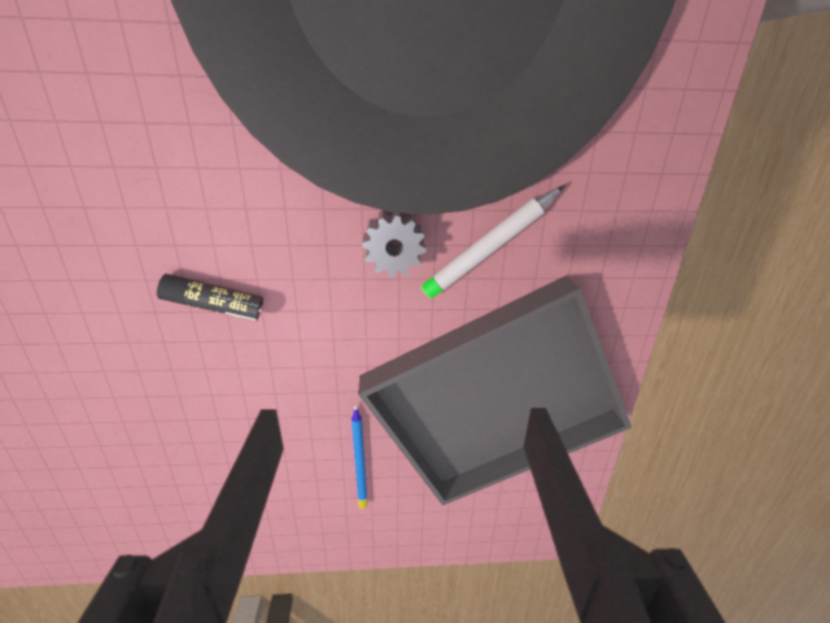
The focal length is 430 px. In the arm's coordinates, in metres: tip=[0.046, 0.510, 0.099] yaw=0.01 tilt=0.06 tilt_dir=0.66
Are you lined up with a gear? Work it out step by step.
Gear: at (393, 253)
Going straight down, the gripper lands at: (394, 265)
Error right in the picture ~ -0.001 m
Error up in the picture ~ 0.014 m
Picture right, in the arm's axes = (cos(yaw), sin(yaw)) = (cos(0.01), sin(0.01)) = (1.000, 0.010)
Picture up, in the arm's axes = (-sin(yaw), cos(yaw)) = (-0.010, 1.000)
Move = error right * picture right + error up * picture up = -0.001 * (1.000, 0.010) + 0.014 * (-0.010, 1.000) = (-0.001, 0.014) m
Target = tip + move = (0.046, 0.510) + (-0.001, 0.014) = (0.045, 0.524) m
Length of the move = sqrt((-0.001)**2 + 0.014**2) = 0.014 m
Lined up (within 0.02 m)? 0.014 < 0.02, so yes
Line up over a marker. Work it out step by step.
Marker: at (489, 243)
Going straight down, the gripper lands at: (394, 265)
Error right in the picture ~ 0.064 m
Error up in the picture ~ 0.019 m
Picture right, in the arm's axes = (cos(yaw), sin(yaw)) = (cos(0.01), sin(0.01)) = (1.000, 0.010)
Picture up, in the arm's axes = (-sin(yaw), cos(yaw)) = (-0.010, 1.000)
Move = error right * picture right + error up * picture up = 0.064 * (1.000, 0.010) + 0.019 * (-0.010, 1.000) = (0.064, 0.020) m
Target = tip + move = (0.046, 0.510) + (0.064, 0.020) = (0.110, 0.530) m
Length of the move = sqrt(0.064**2 + 0.020**2) = 0.067 m
Lined up already (within 0.02 m)? 0.067 >= 0.02, so no
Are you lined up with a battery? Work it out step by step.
Battery: at (209, 297)
Going straight down, the gripper lands at: (394, 265)
Error right in the picture ~ -0.125 m
Error up in the picture ~ -0.015 m
Picture right, in the arm's axes = (cos(yaw), sin(yaw)) = (cos(0.01), sin(0.01)) = (1.000, 0.010)
Picture up, in the arm's axes = (-sin(yaw), cos(yaw)) = (-0.010, 1.000)
Move = error right * picture right + error up * picture up = -0.125 * (1.000, 0.010) + (-0.015) * (-0.010, 1.000) = (-0.125, -0.016) m
Target = tip + move = (0.046, 0.510) + (-0.125, -0.016) = (-0.079, 0.494) m
Length of the move = sqrt((-0.125)**2 + (-0.016)**2) = 0.126 m
Lined up (within 0.02 m)? 0.126 >= 0.02, so no
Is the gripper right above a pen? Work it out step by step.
Pen: at (359, 458)
Going straight down, the gripper lands at: (394, 265)
Error right in the picture ~ -0.033 m
Error up in the picture ~ -0.177 m
Picture right, in the arm's axes = (cos(yaw), sin(yaw)) = (cos(0.01), sin(0.01)) = (1.000, 0.010)
Picture up, in the arm's axes = (-sin(yaw), cos(yaw)) = (-0.010, 1.000)
Move = error right * picture right + error up * picture up = -0.033 * (1.000, 0.010) + (-0.177) * (-0.010, 1.000) = (-0.031, -0.177) m
Target = tip + move = (0.046, 0.510) + (-0.031, -0.177) = (0.015, 0.333) m
Length of the move = sqrt((-0.031)**2 + (-0.177)**2) = 0.180 m
Lined up (within 0.02 m)? 0.180 >= 0.02, so no
